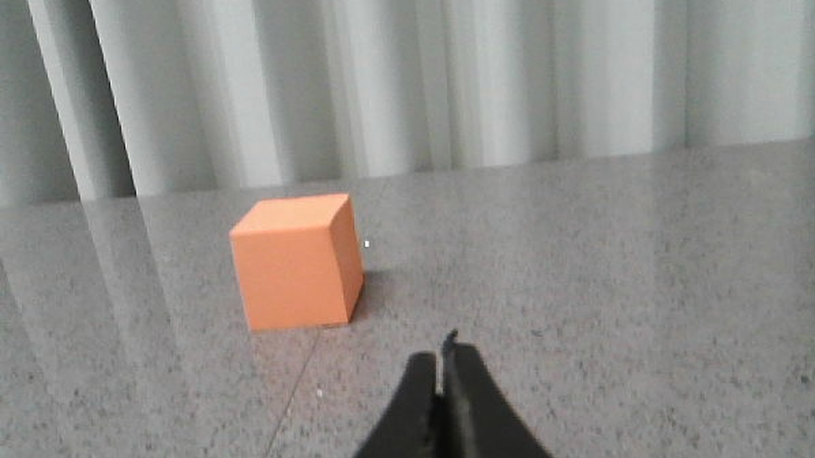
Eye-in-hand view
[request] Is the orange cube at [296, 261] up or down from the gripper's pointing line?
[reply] down
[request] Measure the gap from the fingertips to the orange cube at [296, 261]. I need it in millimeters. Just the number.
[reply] 282
